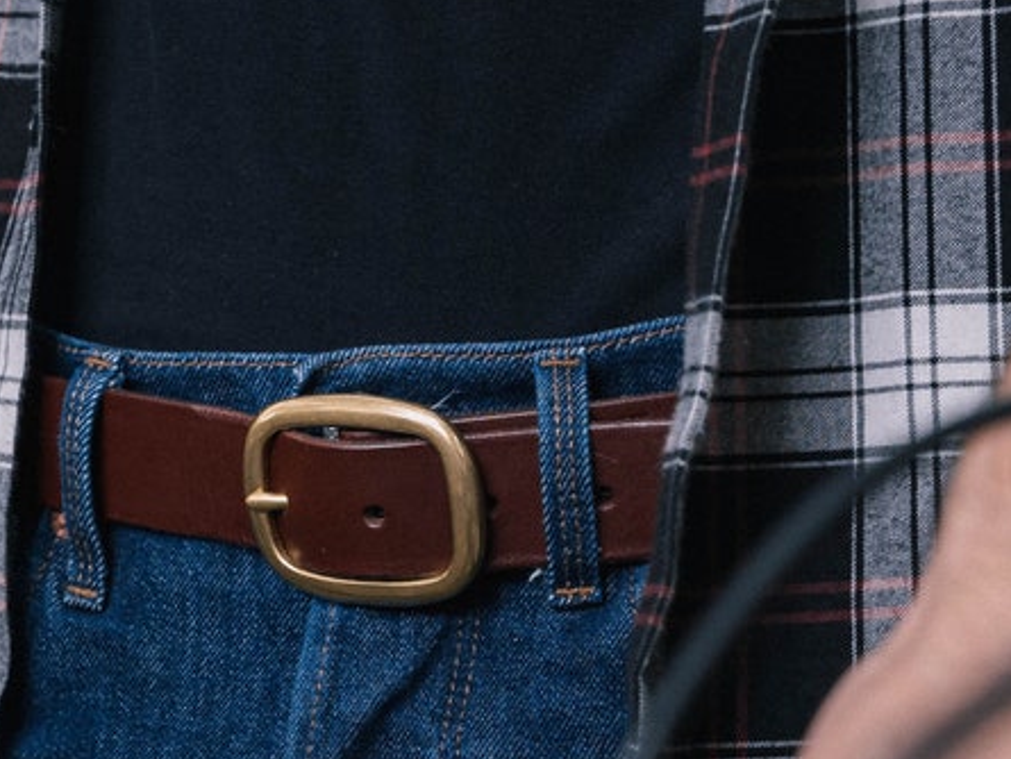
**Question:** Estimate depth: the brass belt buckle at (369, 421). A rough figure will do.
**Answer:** around 672 mm

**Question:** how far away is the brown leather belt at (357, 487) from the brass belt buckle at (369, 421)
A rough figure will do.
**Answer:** around 17 mm

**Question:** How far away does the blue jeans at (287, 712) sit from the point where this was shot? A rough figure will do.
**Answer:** around 689 mm

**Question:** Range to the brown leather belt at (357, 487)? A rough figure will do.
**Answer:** around 674 mm

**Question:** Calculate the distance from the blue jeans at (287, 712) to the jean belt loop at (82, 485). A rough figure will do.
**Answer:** around 88 mm

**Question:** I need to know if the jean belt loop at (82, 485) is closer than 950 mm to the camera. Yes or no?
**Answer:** yes

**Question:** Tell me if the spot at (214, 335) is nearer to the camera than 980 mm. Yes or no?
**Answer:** yes

